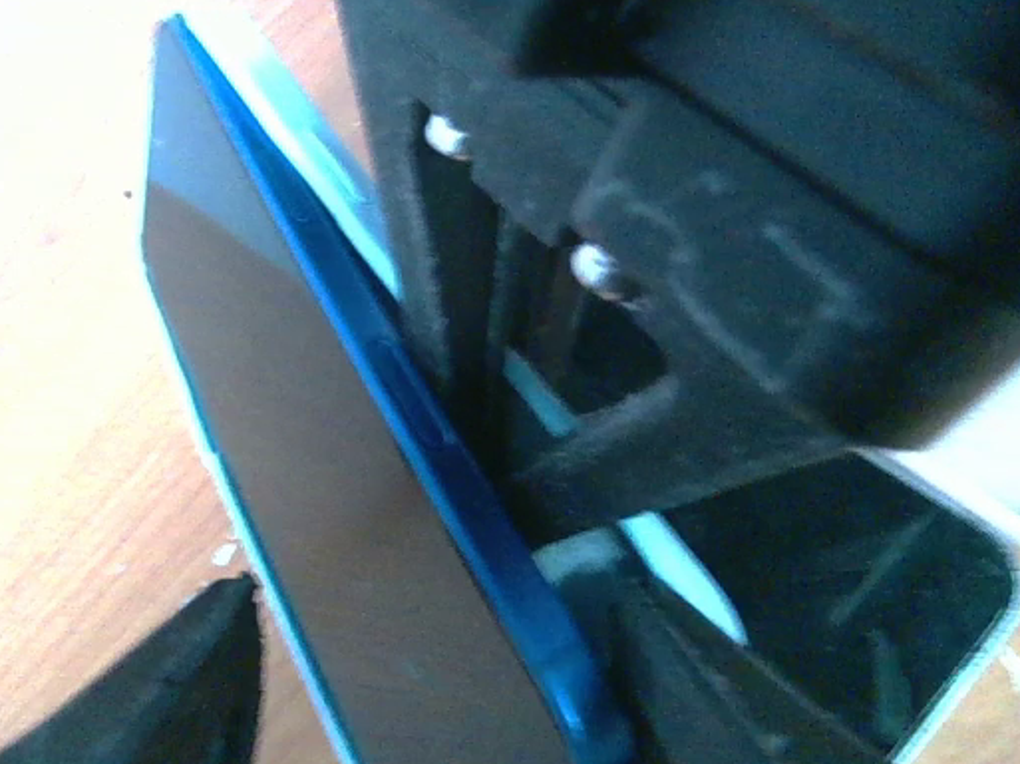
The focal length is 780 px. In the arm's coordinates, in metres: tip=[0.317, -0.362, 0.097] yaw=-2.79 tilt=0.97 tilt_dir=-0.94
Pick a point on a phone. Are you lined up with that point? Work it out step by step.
Phone: pixel (448, 667)
Going straight down, the gripper lands at: (438, 627)
Offset right in the picture ≈ 0.000 m
Offset up in the picture ≈ -0.004 m
Picture right, in the arm's axes = (cos(yaw), sin(yaw)) = (cos(-2.79), sin(-2.79)) = (-0.939, -0.344)
Picture up, in the arm's axes = (-sin(yaw), cos(yaw)) = (0.344, -0.939)
Move = offset right * picture right + offset up * picture up = 0.000 * (-0.939, -0.344) + (-0.004) * (0.344, -0.939) = (-0.001, 0.004) m
New position = tip + move = (0.317, -0.362) + (-0.001, 0.004) = (0.316, -0.358) m
Distance to move = sqrt((-0.001)^2 + 0.004^2) = 0.004 m
Lined up (within 0.02 m)? 0.004 < 0.02, so yes
